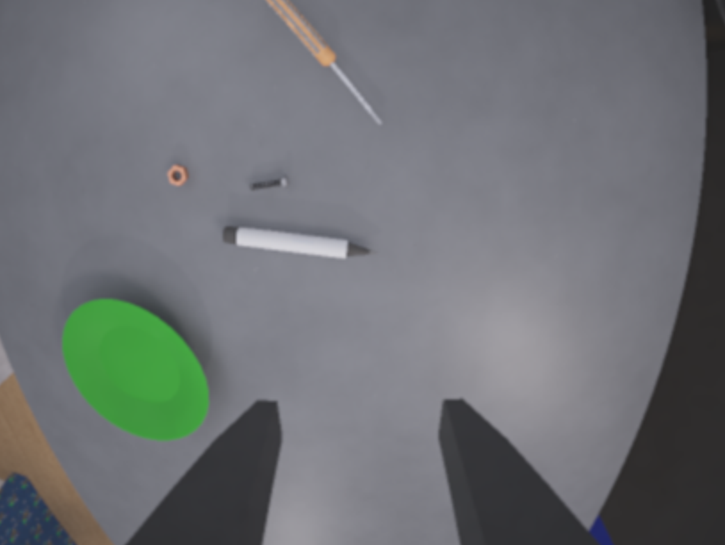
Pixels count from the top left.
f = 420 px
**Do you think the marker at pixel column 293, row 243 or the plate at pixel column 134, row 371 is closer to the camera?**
The marker.

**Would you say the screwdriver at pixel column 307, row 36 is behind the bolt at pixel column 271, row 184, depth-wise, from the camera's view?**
No.

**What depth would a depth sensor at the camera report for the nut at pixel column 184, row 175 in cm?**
26.8 cm.

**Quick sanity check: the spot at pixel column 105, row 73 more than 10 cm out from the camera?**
Yes.

